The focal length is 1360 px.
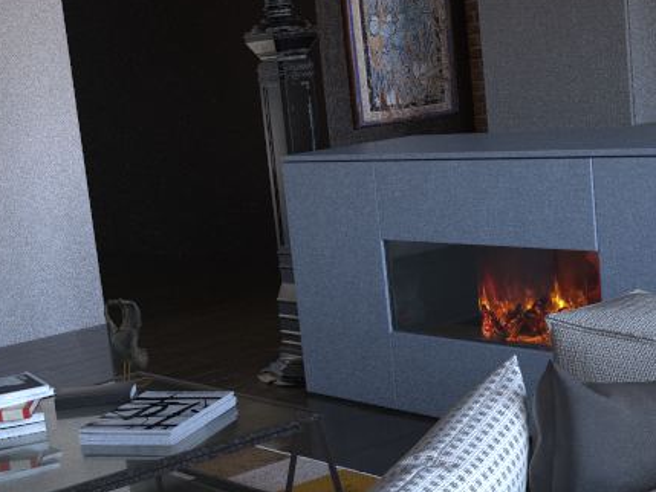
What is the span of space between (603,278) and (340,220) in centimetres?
110

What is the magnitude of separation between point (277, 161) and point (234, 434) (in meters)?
2.30

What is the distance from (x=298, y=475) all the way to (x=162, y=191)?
210 inches

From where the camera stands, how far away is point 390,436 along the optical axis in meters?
4.11

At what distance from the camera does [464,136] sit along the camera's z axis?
4.62 metres

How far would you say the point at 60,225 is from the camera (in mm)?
6473

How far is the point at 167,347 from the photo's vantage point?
19.3 ft

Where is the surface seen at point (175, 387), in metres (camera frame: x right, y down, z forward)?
(-0.37, 0.34, 3.26)

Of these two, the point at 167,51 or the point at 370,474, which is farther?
the point at 167,51

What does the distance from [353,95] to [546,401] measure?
6072mm

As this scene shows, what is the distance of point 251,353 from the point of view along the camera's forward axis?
5.55 metres

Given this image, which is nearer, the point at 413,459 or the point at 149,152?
the point at 413,459

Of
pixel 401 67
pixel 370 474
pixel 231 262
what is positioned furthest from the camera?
pixel 231 262

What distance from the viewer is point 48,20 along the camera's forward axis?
6.40 m

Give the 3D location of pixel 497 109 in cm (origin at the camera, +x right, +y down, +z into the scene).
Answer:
(87, -70, 700)

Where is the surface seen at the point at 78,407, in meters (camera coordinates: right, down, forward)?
(-0.58, 0.38, 3.15)

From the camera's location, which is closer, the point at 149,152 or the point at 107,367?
the point at 107,367

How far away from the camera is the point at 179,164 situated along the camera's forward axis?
8.71m

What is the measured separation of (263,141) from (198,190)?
820 millimetres

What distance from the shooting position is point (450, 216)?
4022mm

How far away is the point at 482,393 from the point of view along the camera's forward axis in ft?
5.16

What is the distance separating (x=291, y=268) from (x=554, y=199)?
1.50 meters

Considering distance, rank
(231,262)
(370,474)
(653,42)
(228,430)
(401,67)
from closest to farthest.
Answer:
(228,430)
(370,474)
(653,42)
(401,67)
(231,262)
